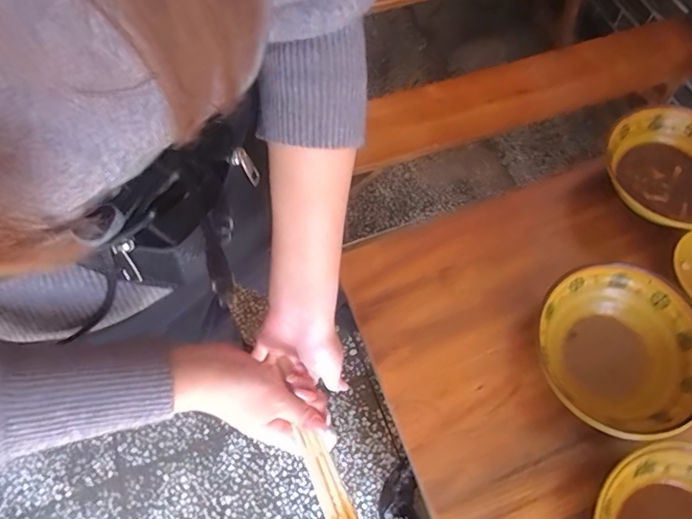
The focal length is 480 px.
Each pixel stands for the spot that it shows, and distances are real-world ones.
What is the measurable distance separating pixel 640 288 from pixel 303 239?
403 millimetres

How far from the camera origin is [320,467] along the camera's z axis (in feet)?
1.369

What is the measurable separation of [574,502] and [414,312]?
26.7cm

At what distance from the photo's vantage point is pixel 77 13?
0.195 m

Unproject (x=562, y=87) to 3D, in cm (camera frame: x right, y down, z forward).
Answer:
(54.2, -42.9, 116.3)

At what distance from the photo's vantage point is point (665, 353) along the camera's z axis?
1.661 ft

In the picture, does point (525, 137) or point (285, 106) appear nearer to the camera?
point (285, 106)

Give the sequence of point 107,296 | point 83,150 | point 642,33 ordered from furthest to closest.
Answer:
point 642,33 → point 107,296 → point 83,150

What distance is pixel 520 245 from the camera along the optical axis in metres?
0.633

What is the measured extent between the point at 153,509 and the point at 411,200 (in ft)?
3.542

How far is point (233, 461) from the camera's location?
1240 mm

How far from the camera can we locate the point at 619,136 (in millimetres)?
611

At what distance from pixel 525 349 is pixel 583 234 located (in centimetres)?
20.6

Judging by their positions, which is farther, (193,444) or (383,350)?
(193,444)

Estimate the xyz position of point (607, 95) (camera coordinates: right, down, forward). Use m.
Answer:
(0.651, -0.408, 1.150)

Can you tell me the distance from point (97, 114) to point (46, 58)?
0.099 feet

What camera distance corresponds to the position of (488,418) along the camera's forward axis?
0.546 metres

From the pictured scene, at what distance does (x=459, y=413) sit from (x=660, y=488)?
0.215 metres

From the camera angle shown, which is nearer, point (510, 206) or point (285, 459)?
point (510, 206)

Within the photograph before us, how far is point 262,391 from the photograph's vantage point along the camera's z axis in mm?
390

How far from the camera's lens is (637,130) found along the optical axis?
0.628 meters

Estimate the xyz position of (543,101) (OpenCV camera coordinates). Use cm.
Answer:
(48.0, -38.3, 113.1)

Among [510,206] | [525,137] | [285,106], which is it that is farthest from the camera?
[525,137]
